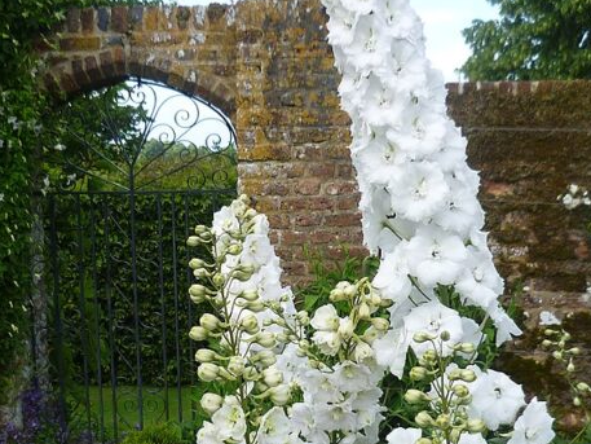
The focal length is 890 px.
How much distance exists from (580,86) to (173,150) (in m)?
3.72

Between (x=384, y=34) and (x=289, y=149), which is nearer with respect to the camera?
(x=384, y=34)

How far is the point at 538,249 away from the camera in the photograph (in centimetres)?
516

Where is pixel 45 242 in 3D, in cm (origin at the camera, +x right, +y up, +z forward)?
(-186, -15, 654)

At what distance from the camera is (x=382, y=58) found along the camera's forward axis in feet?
5.71

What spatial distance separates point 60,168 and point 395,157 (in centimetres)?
538

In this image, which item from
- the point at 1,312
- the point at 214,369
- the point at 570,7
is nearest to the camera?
the point at 214,369

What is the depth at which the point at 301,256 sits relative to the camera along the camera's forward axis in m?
5.93

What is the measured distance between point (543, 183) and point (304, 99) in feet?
5.44

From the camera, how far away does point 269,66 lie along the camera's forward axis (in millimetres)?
5996

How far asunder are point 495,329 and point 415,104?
49 centimetres

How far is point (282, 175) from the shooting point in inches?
234

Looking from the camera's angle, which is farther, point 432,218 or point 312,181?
point 312,181

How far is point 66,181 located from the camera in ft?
22.5

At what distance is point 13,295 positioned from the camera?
5876mm

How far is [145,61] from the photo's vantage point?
20.0ft

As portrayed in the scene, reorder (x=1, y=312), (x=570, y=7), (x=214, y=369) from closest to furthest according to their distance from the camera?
(x=214, y=369) < (x=1, y=312) < (x=570, y=7)

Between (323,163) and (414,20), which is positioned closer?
(414,20)

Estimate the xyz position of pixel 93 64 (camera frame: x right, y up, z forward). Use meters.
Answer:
(-1.37, 1.06, 6.12)

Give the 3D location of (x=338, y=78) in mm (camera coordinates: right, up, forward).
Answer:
(264, 904, 5840)

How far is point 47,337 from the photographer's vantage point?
6427mm

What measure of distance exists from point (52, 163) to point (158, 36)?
53.1 inches

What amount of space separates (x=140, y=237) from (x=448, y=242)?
7982 mm
